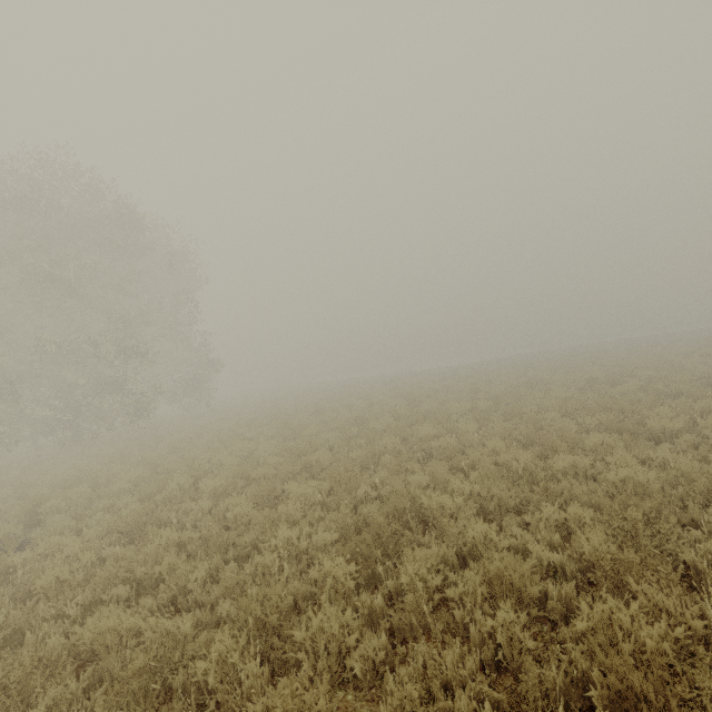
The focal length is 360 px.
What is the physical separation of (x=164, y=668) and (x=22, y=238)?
74.4 feet

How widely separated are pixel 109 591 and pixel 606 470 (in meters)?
8.80

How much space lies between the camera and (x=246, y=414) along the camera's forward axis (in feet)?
82.3

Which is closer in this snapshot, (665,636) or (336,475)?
(665,636)

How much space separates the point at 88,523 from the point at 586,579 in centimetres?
992

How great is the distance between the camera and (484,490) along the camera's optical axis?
22.0 feet

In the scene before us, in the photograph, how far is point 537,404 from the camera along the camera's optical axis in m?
13.9

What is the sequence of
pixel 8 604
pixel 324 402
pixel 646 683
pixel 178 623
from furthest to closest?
pixel 324 402, pixel 8 604, pixel 178 623, pixel 646 683

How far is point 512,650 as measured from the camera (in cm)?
337

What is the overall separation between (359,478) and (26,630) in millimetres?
5467

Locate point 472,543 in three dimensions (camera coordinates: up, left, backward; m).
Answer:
(-2.64, -1.64, -5.02)

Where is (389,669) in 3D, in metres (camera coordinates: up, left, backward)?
(-3.13, -0.34, -3.55)

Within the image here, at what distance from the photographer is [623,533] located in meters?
4.47

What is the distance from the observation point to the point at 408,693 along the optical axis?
292 cm

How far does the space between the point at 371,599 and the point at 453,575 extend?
3.80 feet

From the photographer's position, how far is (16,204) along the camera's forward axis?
55.4 ft

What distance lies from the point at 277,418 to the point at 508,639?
16908mm

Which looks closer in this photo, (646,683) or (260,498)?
(646,683)

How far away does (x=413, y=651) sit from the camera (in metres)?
3.61

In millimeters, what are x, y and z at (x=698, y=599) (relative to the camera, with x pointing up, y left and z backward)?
(-2355, -3314, -3449)

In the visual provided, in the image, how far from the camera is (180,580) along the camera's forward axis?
16.6ft

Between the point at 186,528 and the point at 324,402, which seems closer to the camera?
the point at 186,528

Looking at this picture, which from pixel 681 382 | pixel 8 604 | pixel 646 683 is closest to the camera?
pixel 646 683
